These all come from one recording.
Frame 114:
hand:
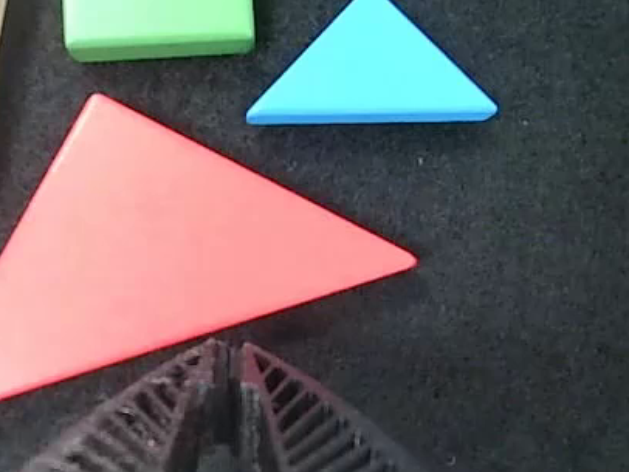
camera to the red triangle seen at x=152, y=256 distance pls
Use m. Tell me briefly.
Maybe 0.127 metres.
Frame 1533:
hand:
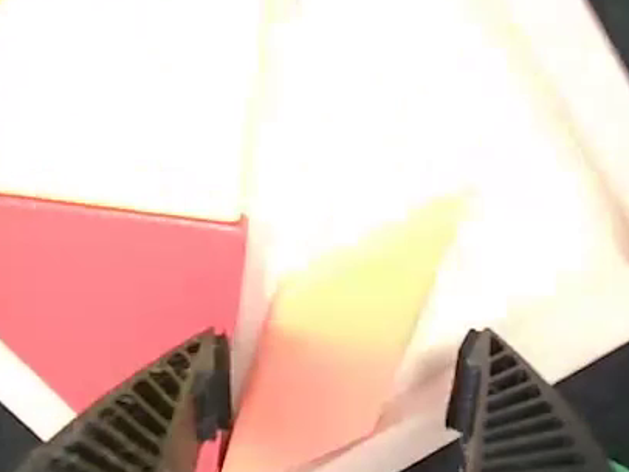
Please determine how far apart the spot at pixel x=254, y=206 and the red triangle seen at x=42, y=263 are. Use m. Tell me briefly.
Roughly 0.039 metres.
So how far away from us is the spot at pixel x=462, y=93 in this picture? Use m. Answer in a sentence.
The camera is 0.121 metres from the spot at pixel x=462, y=93.
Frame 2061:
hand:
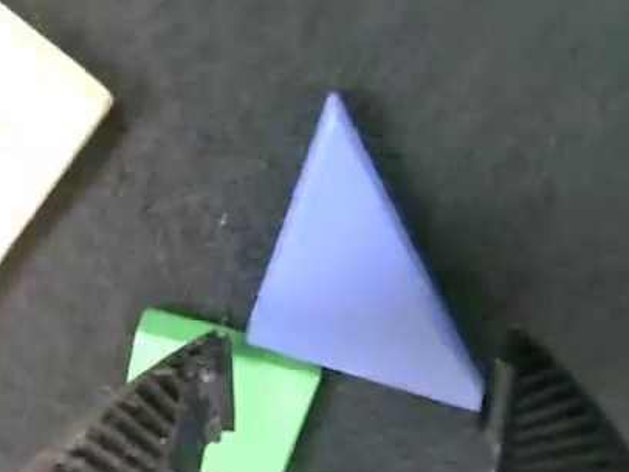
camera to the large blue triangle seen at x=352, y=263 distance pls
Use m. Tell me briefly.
Approximately 0.120 metres.
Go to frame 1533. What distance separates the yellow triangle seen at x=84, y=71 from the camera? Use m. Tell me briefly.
About 0.114 metres.
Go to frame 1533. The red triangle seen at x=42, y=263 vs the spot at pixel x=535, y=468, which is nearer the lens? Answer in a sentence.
The spot at pixel x=535, y=468 is nearer the lens.
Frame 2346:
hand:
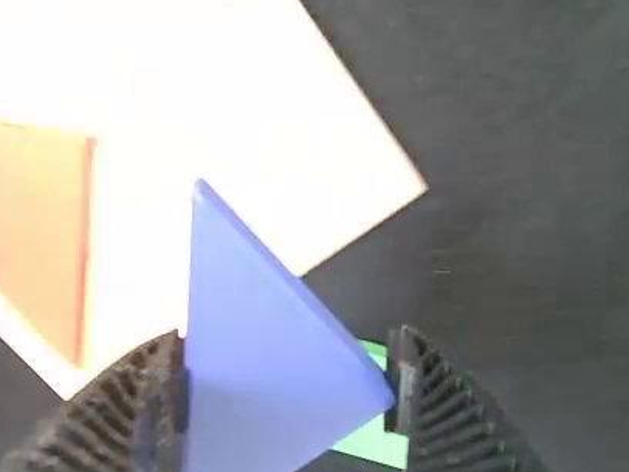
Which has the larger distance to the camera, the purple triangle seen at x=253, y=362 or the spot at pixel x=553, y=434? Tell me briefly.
Farther: the spot at pixel x=553, y=434
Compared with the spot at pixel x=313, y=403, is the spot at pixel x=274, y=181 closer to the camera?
No
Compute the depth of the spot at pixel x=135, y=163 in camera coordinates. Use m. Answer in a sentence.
I'd estimate 0.188 metres.
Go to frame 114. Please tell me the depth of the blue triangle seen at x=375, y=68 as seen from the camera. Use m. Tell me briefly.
About 0.133 metres.
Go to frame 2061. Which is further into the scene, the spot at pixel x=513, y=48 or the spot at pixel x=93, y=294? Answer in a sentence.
I'd go with the spot at pixel x=93, y=294.
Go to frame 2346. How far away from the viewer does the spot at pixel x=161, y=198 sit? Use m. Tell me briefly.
Close to 0.191 metres.
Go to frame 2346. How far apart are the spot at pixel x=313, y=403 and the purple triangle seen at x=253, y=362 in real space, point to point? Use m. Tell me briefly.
approx 0.013 metres
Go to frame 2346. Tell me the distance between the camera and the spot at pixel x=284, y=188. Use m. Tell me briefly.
0.193 metres, roughly.
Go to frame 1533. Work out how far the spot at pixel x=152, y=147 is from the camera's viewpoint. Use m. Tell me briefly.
Estimated at 0.119 metres.
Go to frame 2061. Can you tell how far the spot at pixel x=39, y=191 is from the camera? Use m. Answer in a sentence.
The spot at pixel x=39, y=191 sits about 0.120 metres away.
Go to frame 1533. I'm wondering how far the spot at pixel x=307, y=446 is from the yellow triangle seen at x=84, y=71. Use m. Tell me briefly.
Around 0.081 metres.
